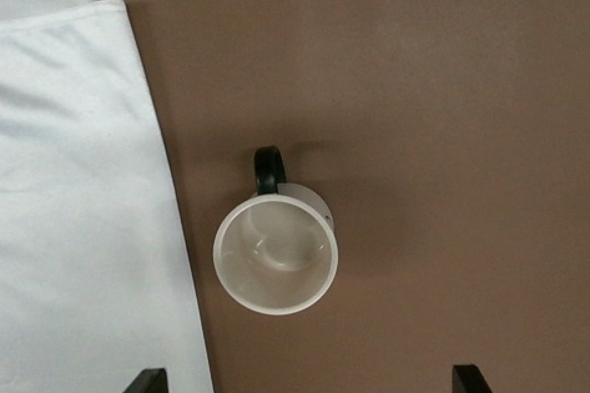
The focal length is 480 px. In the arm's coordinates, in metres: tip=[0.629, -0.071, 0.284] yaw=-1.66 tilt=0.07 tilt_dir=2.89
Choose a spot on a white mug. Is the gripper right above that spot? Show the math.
White mug: at (275, 246)
Spot straight below the gripper: (329, 226)
Offset right in the picture ≈ -0.054 m
Offset up in the picture ≈ -0.040 m
Picture right, in the arm's axes = (cos(yaw), sin(yaw)) = (cos(-1.66), sin(-1.66)) = (-0.089, -0.996)
Picture up, in the arm's axes = (-sin(yaw), cos(yaw)) = (0.996, -0.089)
Move = offset right · picture right + offset up · picture up = -0.054 · (-0.089, -0.996) + (-0.040) · (0.996, -0.089) = (-0.035, 0.057) m
Target = tip + move = (0.629, -0.071) + (-0.035, 0.057) = (0.594, -0.014) m
Distance to move = √((-0.035)² + 0.057²) = 0.067 m
Lined up (within 0.02 m)? 0.067 ≥ 0.02, so no
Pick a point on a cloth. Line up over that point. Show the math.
Cloth: at (70, 296)
Spot straight below the gripper: (329, 226)
Offset right in the picture ≈ -0.252 m
Offset up in the picture ≈ -0.088 m
Picture right, in the arm's axes = (cos(yaw), sin(yaw)) = (cos(-1.66), sin(-1.66)) = (-0.089, -0.996)
Picture up, in the arm's axes = (-sin(yaw), cos(yaw)) = (0.996, -0.089)
Move = offset right · picture right + offset up · picture up = -0.252 · (-0.089, -0.996) + (-0.088) · (0.996, -0.089) = (-0.065, 0.259) m
Target = tip + move = (0.629, -0.071) + (-0.065, 0.259) = (0.564, 0.188) m
Distance to move = √((-0.065)² + 0.259²) = 0.267 m
Lined up already (within 0.02 m)? 0.267 ≥ 0.02, so no
